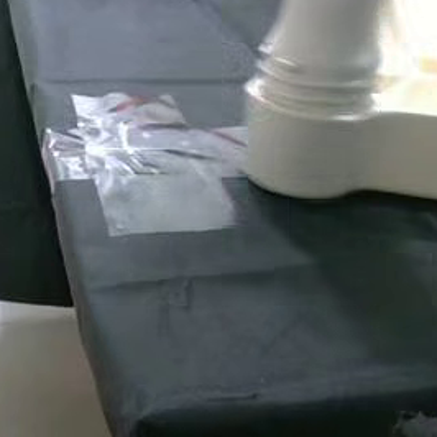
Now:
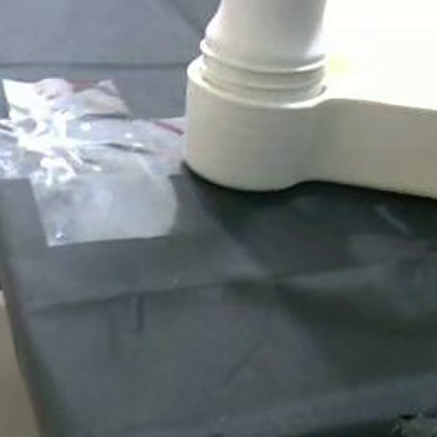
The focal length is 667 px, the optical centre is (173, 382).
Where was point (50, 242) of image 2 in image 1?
[111, 233]
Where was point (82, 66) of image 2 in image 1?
[145, 82]
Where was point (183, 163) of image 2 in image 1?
[232, 167]
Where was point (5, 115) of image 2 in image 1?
[74, 125]
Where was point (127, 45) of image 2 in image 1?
[184, 63]
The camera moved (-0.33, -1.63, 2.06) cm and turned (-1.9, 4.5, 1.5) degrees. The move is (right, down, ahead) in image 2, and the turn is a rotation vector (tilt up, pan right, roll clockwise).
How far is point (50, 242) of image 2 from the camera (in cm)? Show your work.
In image 1: (111, 233)
Lens distortion: small
Corrected for the turn = (111, 233) rotated by (1.9, -4.5, -1.5) degrees = (53, 210)
Parallax in y = 210 - 242 = -32 px
Pixels from centre = 210 - 382 = -172 px
Depth = (focal length * move down - pixels from centre * move ahead) / parallax = (667 * (-1.63) - (-172) * 2.06) / (-32) = (-1087.21 - (-354.32)) / (-32) = -732.89 / (-32) = 22.9 cm
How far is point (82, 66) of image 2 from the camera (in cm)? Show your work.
In image 1: (145, 82)
Lens distortion: small
Corrected for the turn = (145, 82) rotated by (1.9, -4.5, -1.5) degrees = (83, 54)
Parallax in y = 54 - 66 = -12 px
Pixels from centre = 54 - 382 = -328 px
Depth = (focal length * move down - pixels from centre * move ahead) / parallax = (667 * (-1.63) - (-328) * 2.06) / (-12) = (-1087.21 - (-675.68)) / (-12) = -411.53 / (-12) = 34.3 cm
